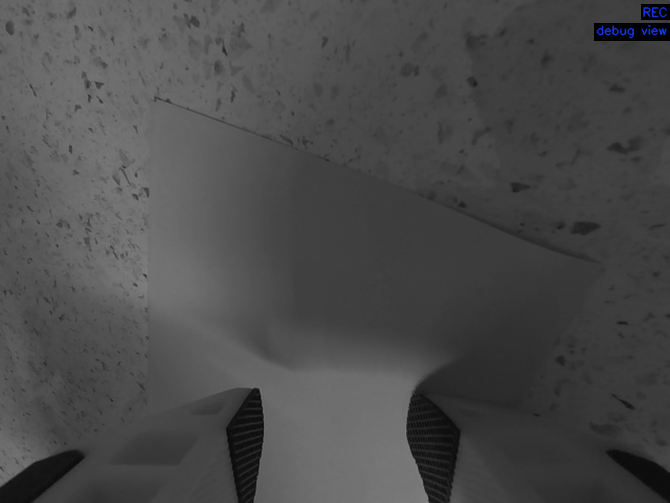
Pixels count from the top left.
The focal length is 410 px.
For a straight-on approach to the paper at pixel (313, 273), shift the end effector 1 centimetre left and 3 centimetres up.
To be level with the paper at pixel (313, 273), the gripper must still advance 1 centimetre.
